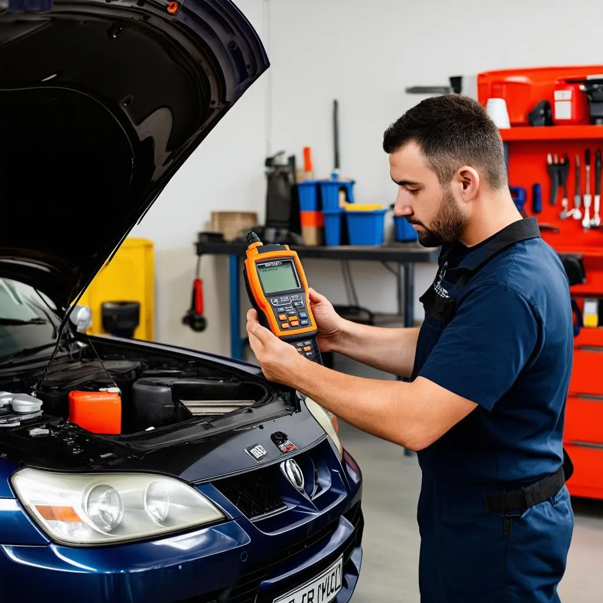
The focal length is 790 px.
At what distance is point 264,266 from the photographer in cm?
182

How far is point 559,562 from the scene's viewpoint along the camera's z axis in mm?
1511

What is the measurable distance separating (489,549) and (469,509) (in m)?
0.08

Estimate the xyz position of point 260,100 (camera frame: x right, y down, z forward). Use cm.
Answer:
(-28, -136, 537)

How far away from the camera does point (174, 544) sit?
1.59m

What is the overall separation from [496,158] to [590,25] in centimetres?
345

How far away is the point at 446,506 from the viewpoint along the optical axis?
5.08 ft

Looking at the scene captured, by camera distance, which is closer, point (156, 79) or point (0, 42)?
point (0, 42)

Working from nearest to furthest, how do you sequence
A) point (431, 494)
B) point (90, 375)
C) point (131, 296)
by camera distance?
point (431, 494), point (90, 375), point (131, 296)

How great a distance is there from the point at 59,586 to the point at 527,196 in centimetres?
297

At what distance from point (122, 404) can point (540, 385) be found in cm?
131

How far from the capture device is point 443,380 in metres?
1.35

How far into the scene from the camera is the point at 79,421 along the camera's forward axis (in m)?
2.07

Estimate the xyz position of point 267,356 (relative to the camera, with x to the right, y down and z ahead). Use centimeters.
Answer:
(-7, 11, 158)

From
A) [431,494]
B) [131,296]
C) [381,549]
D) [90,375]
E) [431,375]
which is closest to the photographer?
[431,375]

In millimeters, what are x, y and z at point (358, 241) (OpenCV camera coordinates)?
(329, -342, 4539)

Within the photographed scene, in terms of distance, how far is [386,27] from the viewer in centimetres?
493

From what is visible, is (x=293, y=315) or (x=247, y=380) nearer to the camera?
(x=293, y=315)

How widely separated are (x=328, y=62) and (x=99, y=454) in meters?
3.94

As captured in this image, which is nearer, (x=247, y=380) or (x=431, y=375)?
(x=431, y=375)

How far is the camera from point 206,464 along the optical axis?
1.75 meters

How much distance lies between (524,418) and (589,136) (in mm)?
2380

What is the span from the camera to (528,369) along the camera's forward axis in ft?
4.61
